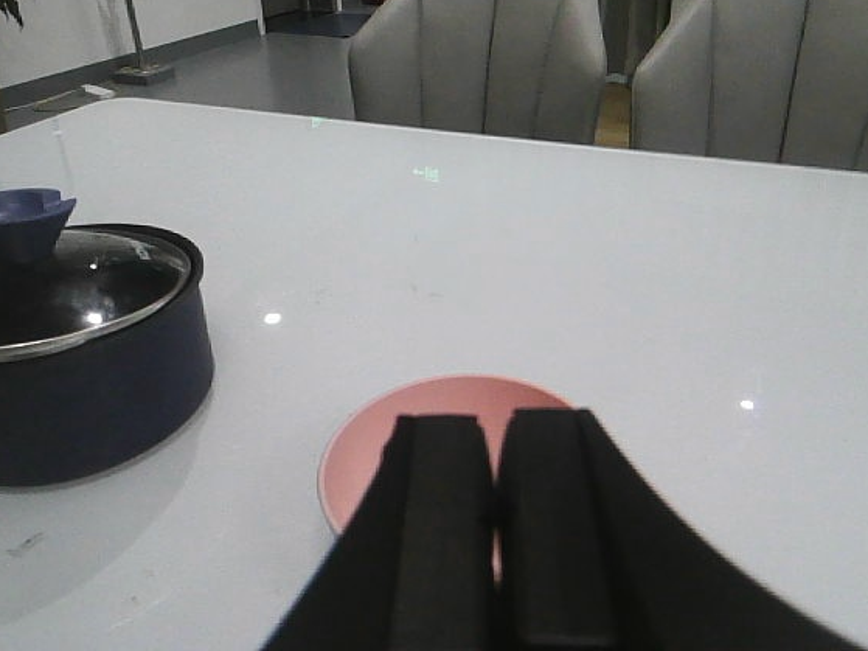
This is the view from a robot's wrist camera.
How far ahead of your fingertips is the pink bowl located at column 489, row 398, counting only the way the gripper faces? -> 10.2 inches
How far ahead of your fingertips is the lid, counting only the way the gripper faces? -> 11.8 inches
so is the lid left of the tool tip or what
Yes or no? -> Yes
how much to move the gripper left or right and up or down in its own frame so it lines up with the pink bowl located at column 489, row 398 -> Right by 0.1 inches, down by 5.6 inches
